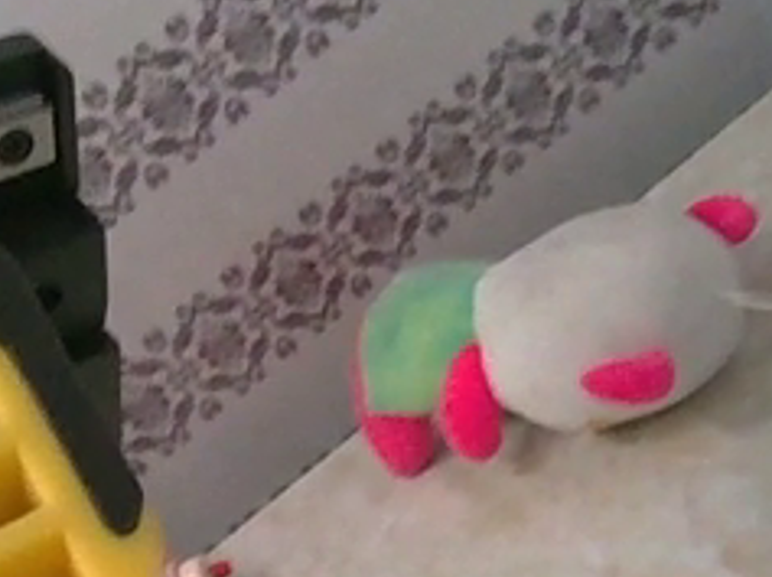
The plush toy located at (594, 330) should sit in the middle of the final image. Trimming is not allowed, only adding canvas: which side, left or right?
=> Right
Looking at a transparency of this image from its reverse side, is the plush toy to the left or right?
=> Left
